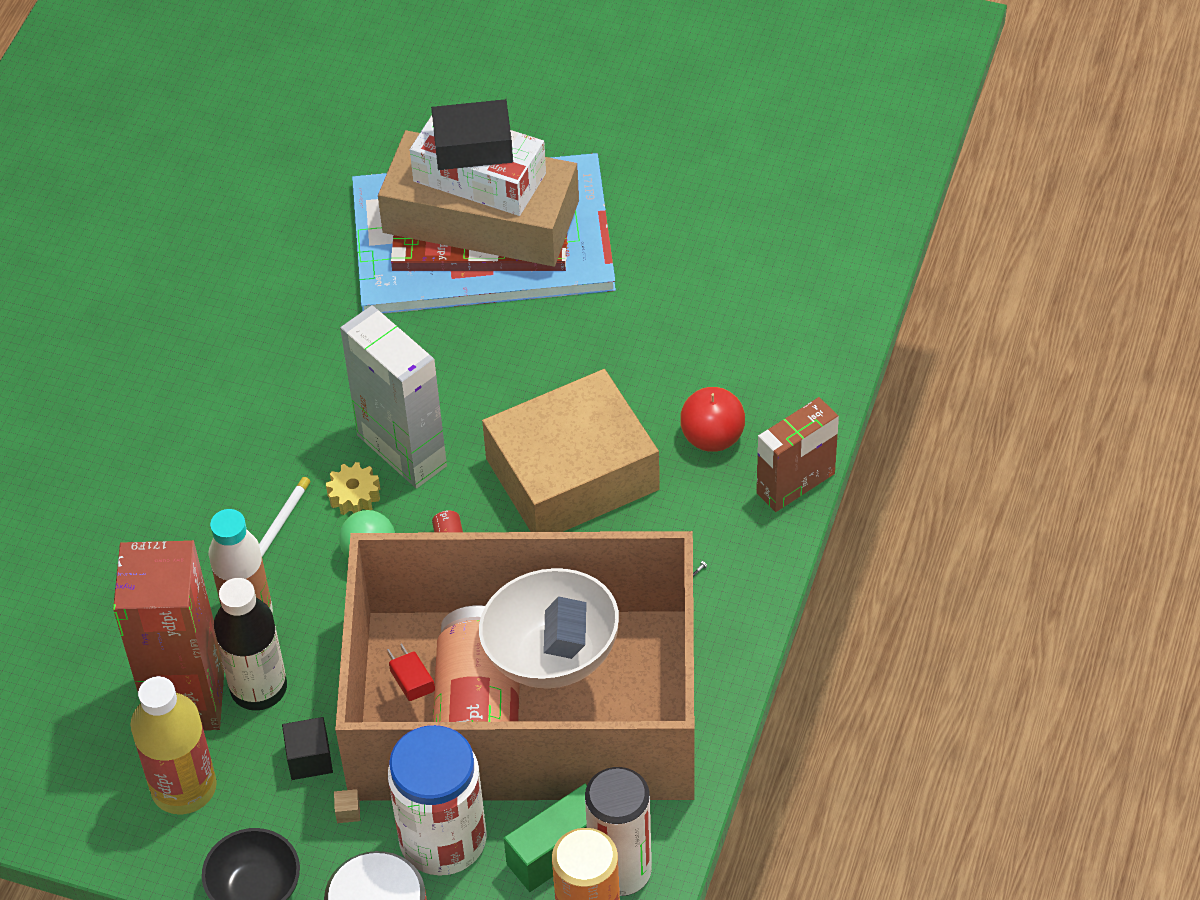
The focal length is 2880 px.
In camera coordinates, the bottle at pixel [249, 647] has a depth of 2.48 m.
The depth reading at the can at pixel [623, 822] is 2.34 m.
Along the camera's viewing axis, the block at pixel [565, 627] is 2.48 m out.
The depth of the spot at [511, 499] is 2.69 m.
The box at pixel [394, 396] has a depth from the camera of 2.61 m.
